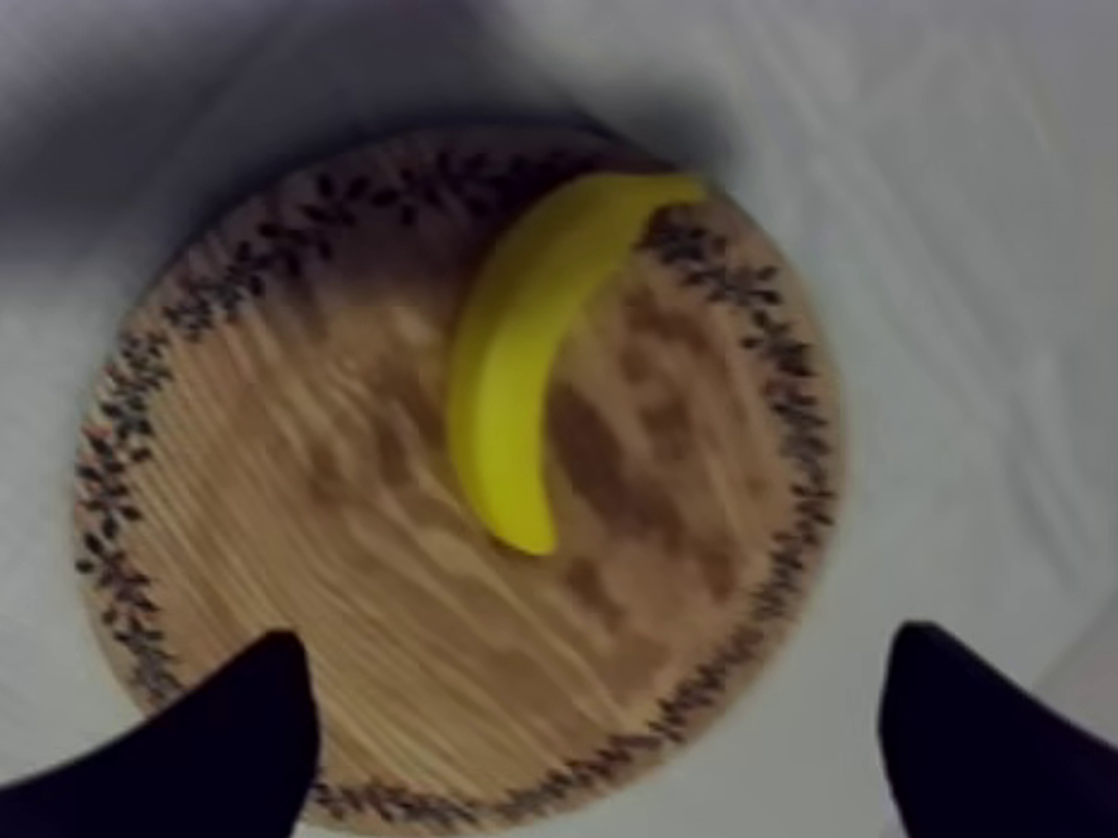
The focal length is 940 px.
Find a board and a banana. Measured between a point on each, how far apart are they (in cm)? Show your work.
Board: pixel (262, 480), depth ≈ 29.9 cm
Banana: pixel (508, 360), depth ≈ 27.9 cm
Offset across the image ≈ 9.6 cm
Depth offset = 29.9 - 27.9 = 2.0 cm
Straight-line distance = √(offset across the image² + depth offset²) = √(9.6² + 2.0²) = 9.8 cm
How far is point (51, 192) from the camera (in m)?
0.236
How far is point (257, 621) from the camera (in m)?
0.319
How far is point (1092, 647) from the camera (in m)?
0.523
